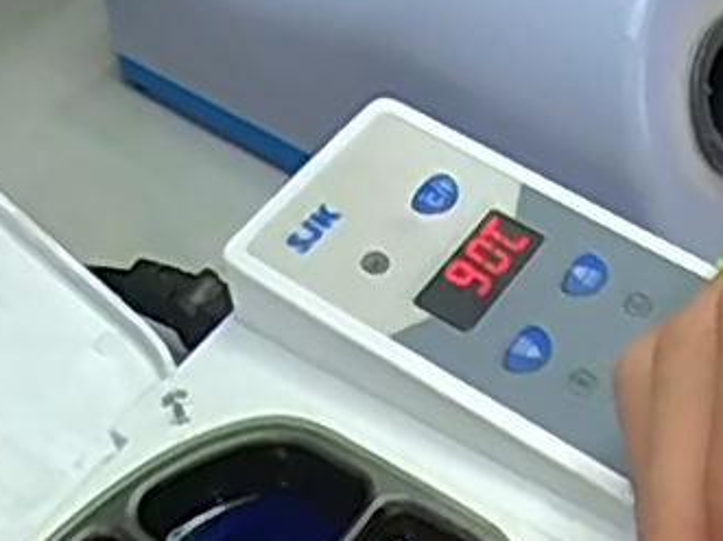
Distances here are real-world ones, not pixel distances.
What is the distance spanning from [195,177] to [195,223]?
17mm

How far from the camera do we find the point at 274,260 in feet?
0.90

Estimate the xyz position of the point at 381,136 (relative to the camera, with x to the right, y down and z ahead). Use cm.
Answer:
(0.4, -3.0, 29.6)

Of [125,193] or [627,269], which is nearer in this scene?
[627,269]

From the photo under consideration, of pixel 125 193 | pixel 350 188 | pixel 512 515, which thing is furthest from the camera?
pixel 125 193

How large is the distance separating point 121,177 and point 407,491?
0.18m

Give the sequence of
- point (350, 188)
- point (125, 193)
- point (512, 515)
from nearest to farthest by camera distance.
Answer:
1. point (512, 515)
2. point (350, 188)
3. point (125, 193)

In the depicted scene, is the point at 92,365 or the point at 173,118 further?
the point at 173,118

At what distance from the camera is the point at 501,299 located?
268 millimetres

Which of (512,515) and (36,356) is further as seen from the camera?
(36,356)

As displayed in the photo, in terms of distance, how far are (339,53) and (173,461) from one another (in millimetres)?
121

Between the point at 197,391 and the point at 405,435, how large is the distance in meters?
0.04

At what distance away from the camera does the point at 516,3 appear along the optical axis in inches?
12.50

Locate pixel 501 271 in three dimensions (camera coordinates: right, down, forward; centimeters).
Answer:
(2.9, 0.0, 27.3)

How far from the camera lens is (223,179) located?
0.39 meters

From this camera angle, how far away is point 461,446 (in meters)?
0.26

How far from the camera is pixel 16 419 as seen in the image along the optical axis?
0.960ft

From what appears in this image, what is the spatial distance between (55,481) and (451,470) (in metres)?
0.09

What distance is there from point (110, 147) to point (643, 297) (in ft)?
0.65

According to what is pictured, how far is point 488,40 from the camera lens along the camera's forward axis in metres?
0.32

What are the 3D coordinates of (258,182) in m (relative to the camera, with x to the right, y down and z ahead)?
(-0.030, -0.026, 0.386)

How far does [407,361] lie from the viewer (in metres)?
0.26

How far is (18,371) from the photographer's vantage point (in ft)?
0.97
